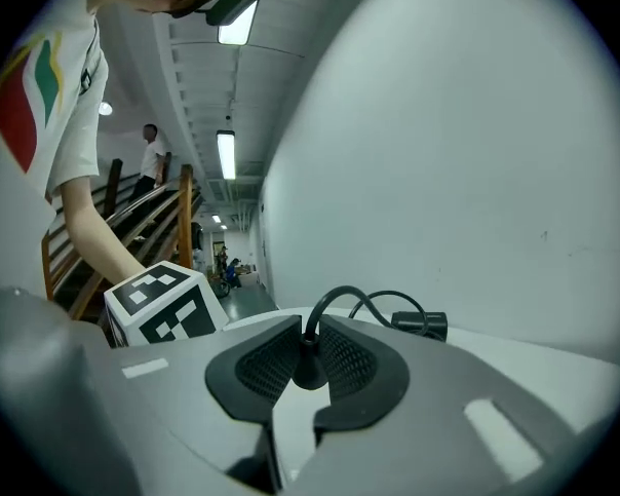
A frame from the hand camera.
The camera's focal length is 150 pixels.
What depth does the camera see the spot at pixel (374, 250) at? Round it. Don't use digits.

Fifty-three centimetres

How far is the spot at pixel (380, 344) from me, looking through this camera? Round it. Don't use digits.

Seven centimetres

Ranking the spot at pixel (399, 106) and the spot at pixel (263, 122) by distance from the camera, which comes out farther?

The spot at pixel (263, 122)

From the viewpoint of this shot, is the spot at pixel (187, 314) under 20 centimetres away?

Yep

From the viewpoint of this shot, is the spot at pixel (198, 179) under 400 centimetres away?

Yep

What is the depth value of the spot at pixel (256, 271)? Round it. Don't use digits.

Four hundred twenty-five centimetres

